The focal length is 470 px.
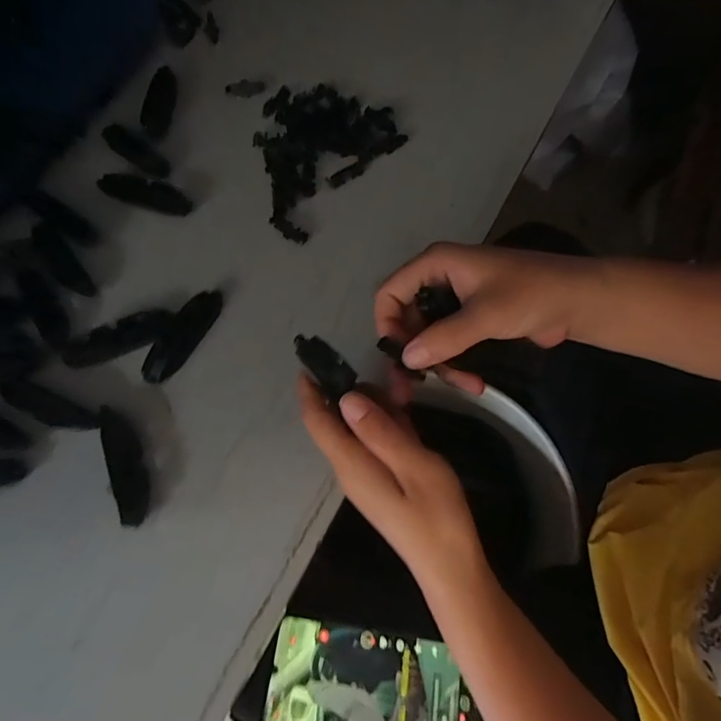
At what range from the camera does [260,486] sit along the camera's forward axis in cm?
30.8

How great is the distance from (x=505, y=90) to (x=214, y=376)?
0.398 m

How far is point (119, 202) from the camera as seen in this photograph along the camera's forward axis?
387 millimetres

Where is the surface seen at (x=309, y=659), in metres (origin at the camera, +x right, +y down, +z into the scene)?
(-0.039, 0.226, 0.353)

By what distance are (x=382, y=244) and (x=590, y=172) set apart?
0.874 metres

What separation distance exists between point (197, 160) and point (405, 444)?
32.1cm

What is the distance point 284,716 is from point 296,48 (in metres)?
0.599

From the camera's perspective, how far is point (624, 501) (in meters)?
0.409

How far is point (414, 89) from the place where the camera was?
1.479 ft

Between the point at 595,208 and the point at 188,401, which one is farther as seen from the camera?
the point at 595,208

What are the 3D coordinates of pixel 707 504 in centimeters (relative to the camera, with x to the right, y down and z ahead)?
(26.5, 11.0, 35.5)

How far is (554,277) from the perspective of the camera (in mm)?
242

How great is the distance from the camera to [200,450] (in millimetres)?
312

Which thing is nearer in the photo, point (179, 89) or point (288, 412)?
point (288, 412)

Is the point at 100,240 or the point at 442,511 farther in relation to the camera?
the point at 100,240

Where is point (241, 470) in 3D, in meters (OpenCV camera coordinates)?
(-0.080, 0.073, 0.311)

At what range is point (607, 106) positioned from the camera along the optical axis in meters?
0.901

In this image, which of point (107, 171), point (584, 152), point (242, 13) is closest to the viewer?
point (107, 171)

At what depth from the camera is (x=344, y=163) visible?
40.0 centimetres

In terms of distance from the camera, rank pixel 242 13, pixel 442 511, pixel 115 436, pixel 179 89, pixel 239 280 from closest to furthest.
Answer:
pixel 442 511, pixel 115 436, pixel 239 280, pixel 179 89, pixel 242 13

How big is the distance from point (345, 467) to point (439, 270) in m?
0.118

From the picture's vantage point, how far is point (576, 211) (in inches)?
42.77

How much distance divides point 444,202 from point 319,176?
108 mm
